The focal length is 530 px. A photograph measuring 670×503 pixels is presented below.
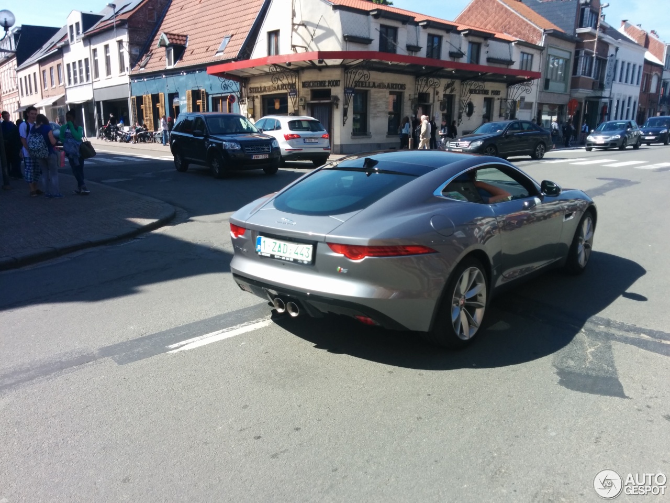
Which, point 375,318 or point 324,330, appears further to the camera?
point 324,330

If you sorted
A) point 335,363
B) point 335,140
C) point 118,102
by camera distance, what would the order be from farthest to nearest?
point 118,102 > point 335,140 > point 335,363

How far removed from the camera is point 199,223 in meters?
9.18

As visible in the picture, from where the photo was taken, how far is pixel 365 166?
15.0ft

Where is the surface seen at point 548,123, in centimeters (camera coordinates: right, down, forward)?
(1630, -976, 4038)

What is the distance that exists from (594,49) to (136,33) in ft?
113

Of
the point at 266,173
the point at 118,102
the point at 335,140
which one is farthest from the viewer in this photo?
the point at 118,102

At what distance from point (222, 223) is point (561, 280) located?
18.3ft

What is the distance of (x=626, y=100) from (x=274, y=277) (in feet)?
200

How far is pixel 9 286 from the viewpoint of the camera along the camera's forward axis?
6.01 metres

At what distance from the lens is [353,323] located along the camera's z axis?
4.68 meters

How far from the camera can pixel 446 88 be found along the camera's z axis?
28297 mm

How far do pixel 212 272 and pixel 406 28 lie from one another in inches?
917

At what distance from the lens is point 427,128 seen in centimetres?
1933

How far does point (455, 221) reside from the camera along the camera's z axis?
389 cm

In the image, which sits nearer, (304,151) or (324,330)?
(324,330)

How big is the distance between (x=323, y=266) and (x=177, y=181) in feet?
37.4

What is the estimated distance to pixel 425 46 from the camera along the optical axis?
27375mm

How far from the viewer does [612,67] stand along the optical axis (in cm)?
4753

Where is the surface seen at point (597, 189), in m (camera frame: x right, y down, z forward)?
(6.29, -1.47, 12.70)

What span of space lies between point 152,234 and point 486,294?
599cm

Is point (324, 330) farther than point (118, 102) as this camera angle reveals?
No

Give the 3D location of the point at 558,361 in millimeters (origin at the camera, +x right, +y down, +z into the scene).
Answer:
(1660, 817, 3928)
